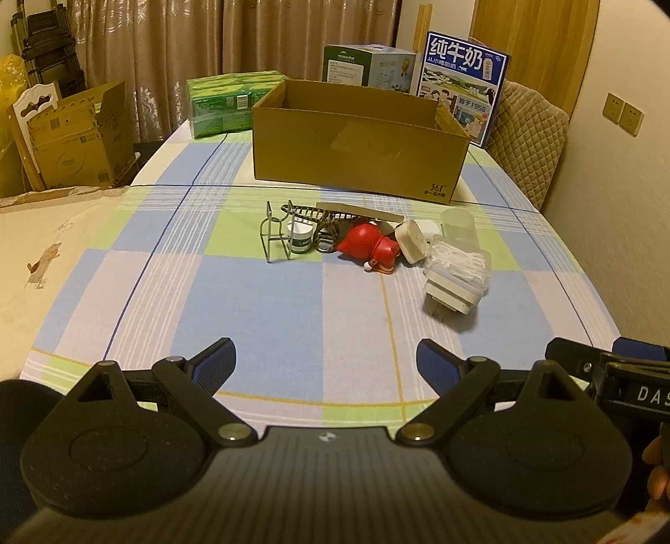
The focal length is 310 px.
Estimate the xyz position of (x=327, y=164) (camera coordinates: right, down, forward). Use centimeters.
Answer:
(0.0, -15.9, 47.1)

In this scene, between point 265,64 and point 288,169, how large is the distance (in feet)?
4.144

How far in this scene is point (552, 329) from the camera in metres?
0.323

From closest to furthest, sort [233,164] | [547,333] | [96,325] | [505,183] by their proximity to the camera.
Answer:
1. [96,325]
2. [547,333]
3. [233,164]
4. [505,183]

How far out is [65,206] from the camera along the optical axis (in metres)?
0.847

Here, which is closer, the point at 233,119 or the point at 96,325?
the point at 96,325

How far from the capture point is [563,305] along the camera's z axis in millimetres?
354

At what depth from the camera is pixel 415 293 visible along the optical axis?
354 millimetres

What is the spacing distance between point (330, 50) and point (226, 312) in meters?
0.615

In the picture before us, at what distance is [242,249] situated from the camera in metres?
0.381

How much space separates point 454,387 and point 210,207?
43.5 cm

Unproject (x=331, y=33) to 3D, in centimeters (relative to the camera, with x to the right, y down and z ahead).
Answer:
(2.0, -116.2, 124.5)

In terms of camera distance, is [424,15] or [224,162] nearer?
[224,162]

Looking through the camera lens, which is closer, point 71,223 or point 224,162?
point 224,162

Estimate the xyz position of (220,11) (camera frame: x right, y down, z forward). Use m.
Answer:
(-0.532, -1.266, 1.094)

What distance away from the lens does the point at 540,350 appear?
300 millimetres

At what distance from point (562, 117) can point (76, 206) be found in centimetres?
172.1

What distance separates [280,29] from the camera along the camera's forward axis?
125.2cm

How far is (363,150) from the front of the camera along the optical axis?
17.61 inches

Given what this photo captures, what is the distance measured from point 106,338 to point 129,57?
176.2cm

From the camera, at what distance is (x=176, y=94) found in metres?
1.408

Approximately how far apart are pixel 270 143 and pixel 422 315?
33.4cm

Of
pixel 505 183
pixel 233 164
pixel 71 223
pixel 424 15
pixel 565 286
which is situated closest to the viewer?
pixel 565 286
